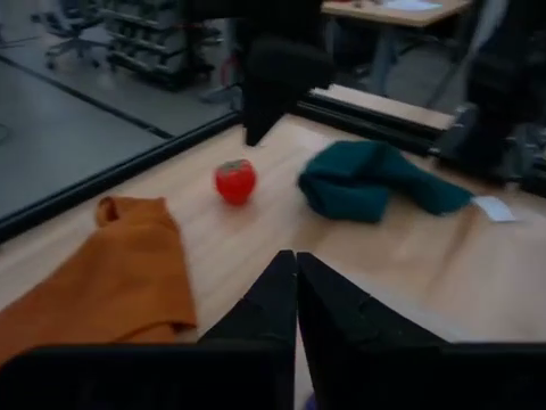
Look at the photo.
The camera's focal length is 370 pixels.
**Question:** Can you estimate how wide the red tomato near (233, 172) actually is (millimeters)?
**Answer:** 48 millimeters or so.

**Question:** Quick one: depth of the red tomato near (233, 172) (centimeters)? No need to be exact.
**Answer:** It's 44 centimeters away.

